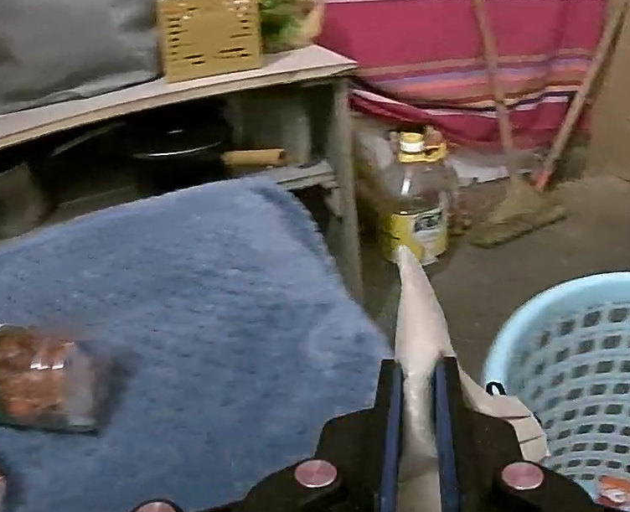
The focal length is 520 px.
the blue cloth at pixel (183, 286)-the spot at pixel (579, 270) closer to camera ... The blue cloth at pixel (183, 286)
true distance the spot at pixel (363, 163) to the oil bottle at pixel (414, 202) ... 148 mm
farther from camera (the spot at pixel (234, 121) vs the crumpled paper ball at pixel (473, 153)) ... Can't see any crumpled paper ball
